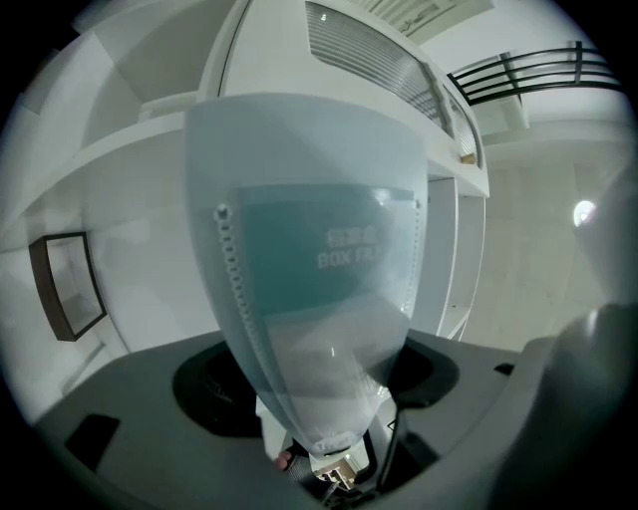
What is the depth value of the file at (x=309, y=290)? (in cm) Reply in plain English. From where the picture was taken, the file at (x=309, y=290) is about 5.4 cm away.
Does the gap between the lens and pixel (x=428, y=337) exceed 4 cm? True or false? True.
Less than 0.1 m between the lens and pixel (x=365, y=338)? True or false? True.
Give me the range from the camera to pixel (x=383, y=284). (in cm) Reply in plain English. Pixel (x=383, y=284) sits 6.4 cm from the camera.
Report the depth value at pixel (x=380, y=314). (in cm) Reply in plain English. The camera sees pixel (x=380, y=314) at a depth of 6.7 cm.
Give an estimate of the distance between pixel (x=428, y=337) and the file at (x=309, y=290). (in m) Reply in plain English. Pixel (x=428, y=337) and the file at (x=309, y=290) are 0.085 m apart.
